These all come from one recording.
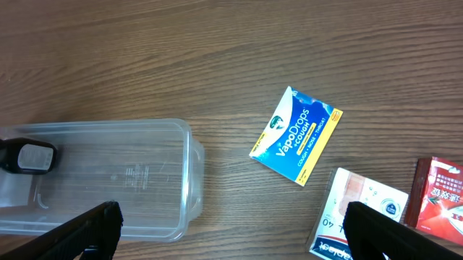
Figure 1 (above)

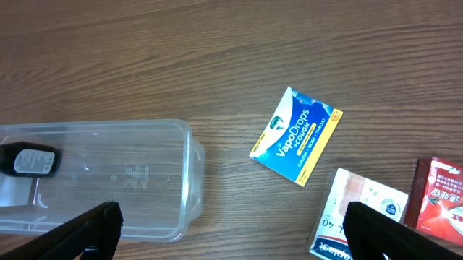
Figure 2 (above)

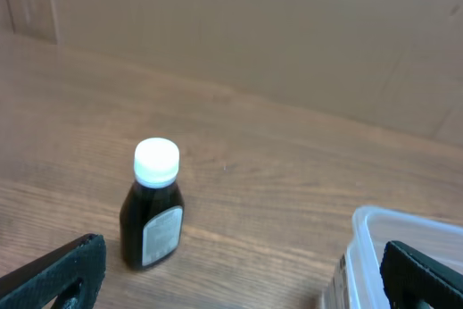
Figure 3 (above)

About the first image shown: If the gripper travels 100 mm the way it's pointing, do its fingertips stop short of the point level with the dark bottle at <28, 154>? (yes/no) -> Yes.
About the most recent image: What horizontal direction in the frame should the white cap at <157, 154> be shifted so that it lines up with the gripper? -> Right.
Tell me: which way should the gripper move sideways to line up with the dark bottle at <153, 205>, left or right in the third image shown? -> Left.
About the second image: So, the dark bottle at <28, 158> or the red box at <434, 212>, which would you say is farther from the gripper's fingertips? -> The dark bottle.
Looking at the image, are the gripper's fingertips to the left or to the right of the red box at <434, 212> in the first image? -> Left.
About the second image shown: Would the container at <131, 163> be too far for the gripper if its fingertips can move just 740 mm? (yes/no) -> No.
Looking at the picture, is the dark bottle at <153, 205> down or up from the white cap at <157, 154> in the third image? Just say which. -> Down.
